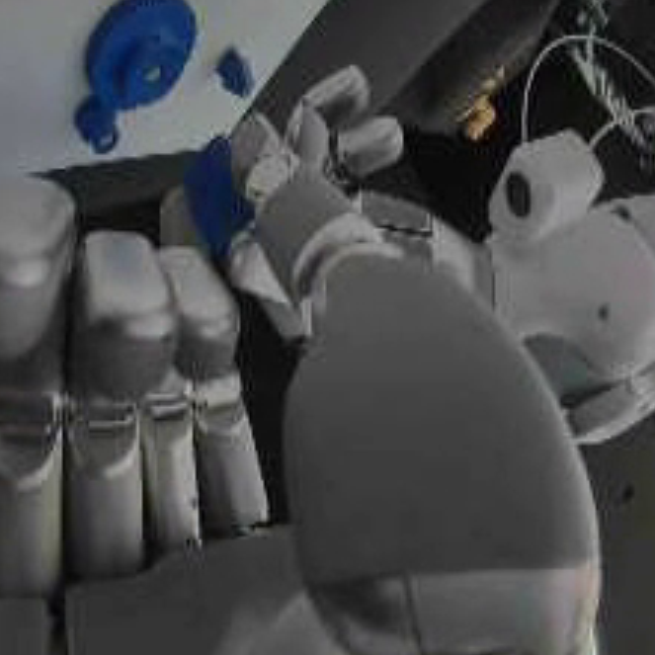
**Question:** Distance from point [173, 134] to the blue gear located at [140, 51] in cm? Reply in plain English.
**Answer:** It comes to 11.9 centimetres.

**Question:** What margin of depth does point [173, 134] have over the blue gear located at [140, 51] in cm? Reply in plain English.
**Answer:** It's 11.4 centimetres deeper.

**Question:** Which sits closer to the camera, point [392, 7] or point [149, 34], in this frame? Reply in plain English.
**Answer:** Point [149, 34] is nearer the lens.

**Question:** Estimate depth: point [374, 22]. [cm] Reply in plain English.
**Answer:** It's 35.4 centimetres away.

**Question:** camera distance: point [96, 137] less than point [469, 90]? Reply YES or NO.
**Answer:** YES

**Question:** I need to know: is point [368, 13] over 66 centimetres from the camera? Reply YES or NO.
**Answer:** NO

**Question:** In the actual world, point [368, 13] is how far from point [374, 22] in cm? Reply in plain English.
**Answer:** approx 2.6 centimetres

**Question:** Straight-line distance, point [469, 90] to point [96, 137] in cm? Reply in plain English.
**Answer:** ~133.2 centimetres

